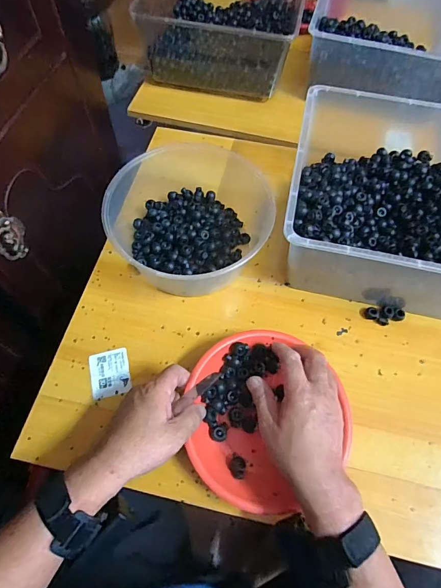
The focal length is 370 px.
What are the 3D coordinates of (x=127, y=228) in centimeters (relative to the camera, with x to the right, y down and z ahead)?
(-14.8, -10.5, 58.1)

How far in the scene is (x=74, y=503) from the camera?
330mm

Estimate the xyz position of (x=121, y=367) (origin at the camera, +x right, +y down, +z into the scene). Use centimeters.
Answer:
(-13.1, 9.7, 49.3)

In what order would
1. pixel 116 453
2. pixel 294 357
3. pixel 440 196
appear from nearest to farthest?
pixel 116 453 → pixel 294 357 → pixel 440 196

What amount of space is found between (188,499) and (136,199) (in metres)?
0.44

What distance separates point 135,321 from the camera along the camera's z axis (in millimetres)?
523

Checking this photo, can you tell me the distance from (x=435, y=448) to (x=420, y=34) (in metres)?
0.91

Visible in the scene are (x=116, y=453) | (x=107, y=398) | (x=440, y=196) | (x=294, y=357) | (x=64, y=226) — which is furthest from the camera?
(x=64, y=226)

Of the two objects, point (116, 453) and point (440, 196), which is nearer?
point (116, 453)

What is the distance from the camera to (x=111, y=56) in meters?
1.29

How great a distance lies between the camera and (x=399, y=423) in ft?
1.54

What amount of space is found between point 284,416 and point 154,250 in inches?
11.83

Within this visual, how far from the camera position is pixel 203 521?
837mm

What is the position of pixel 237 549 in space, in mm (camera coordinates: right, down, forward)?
(35, 538, 811)

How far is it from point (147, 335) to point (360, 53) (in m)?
0.61

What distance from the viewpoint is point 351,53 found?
64.2 cm

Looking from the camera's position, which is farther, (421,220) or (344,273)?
(421,220)

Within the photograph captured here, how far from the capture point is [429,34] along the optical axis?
0.84 m

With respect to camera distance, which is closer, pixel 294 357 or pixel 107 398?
pixel 294 357

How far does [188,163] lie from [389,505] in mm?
535

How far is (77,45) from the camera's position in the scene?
0.52 meters

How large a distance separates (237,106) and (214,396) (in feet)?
1.96

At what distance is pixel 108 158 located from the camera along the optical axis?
68.9 cm
